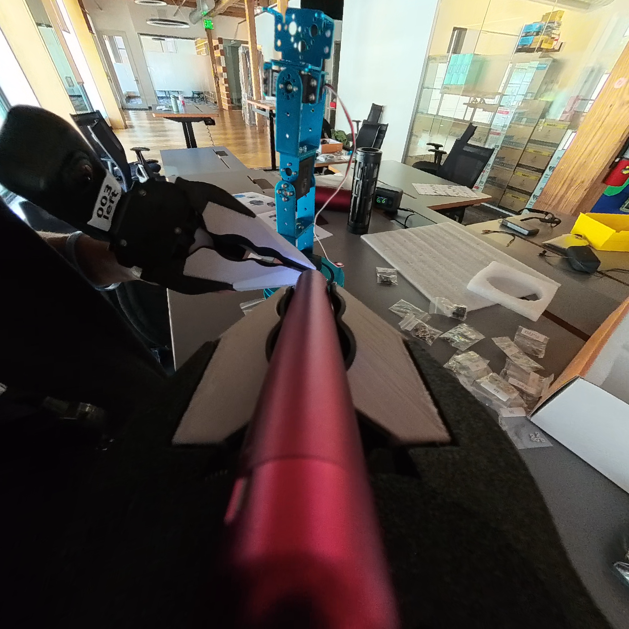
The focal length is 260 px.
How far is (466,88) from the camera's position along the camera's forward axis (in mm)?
3911

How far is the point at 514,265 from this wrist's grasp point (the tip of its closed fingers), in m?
0.608

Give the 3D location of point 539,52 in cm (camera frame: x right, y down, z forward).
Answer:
(265.8, -309.1, 311.8)

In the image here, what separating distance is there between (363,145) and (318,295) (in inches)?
154.78

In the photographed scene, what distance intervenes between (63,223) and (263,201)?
0.810 metres

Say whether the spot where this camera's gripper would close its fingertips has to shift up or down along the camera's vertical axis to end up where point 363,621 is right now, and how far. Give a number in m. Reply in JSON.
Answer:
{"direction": "down", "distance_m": 0.058}

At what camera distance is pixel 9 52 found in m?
2.958

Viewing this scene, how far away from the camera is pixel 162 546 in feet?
0.143

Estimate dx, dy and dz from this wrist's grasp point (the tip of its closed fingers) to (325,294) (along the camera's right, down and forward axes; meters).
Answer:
(0.006, 0.006, -0.030)

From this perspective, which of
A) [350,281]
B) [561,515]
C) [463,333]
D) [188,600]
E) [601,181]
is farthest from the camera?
[601,181]

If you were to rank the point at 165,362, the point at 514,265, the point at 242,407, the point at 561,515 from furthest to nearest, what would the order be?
the point at 165,362, the point at 514,265, the point at 561,515, the point at 242,407

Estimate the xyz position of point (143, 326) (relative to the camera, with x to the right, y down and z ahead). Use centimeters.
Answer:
(-66.9, 4.6, 103.3)

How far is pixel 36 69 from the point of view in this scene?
3.107 metres

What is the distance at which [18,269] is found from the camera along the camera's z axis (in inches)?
6.46

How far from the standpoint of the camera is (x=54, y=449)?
0.519 feet

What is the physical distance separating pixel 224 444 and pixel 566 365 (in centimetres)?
49.1

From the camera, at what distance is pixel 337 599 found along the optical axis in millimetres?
38

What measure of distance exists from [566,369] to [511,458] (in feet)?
1.247

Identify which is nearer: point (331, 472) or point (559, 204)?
point (331, 472)

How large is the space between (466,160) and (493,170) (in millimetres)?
2126

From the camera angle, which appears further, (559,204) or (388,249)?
(559,204)

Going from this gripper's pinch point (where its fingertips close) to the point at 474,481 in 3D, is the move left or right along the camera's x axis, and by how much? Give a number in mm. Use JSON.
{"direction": "right", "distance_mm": 34}

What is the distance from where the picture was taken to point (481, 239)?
66.1 cm

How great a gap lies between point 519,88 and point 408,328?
4815 millimetres

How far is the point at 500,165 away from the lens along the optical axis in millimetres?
3773

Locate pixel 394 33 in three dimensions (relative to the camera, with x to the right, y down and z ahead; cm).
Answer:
(142.5, -499.1, 469.4)

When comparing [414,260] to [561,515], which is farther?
[414,260]
